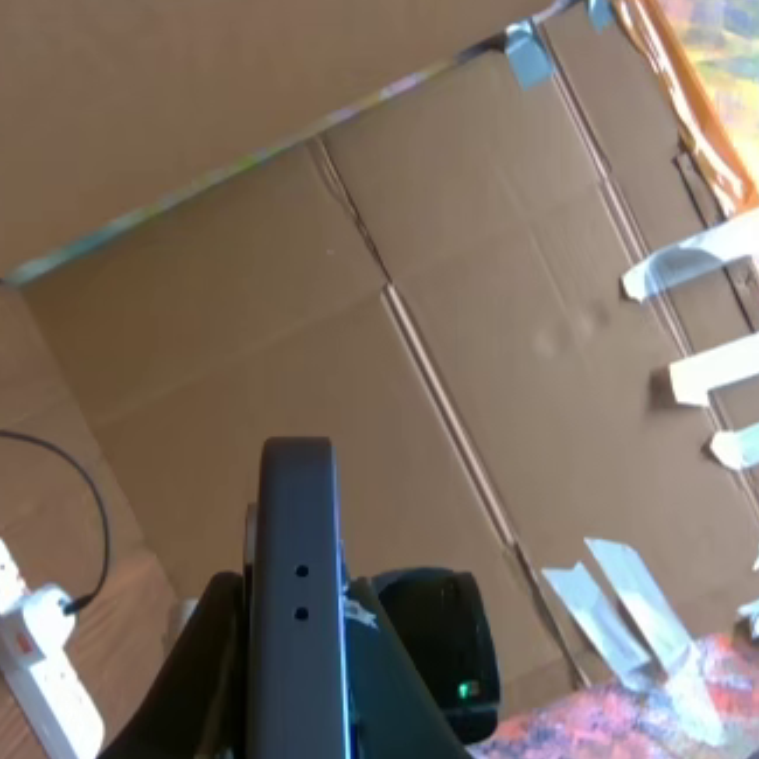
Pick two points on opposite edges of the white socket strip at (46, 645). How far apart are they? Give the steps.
Actual span ≈ 6.1 cm
Endpoints: (2, 671), (71, 632)
Apparent span = √((71 - 2)² + (671 - 632)²) = 79 px
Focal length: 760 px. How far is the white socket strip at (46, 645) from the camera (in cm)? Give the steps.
Depth = focal length × actual span / apparent span = 760 × 6.1 / 79 = 58.7 cm
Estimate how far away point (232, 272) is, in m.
0.984
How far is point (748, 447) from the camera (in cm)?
95.0
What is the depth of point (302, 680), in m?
0.071
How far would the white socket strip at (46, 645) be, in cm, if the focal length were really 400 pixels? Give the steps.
Depth = focal length × actual span / apparent span = 400 × 6.1 / 79 = 30.9 cm
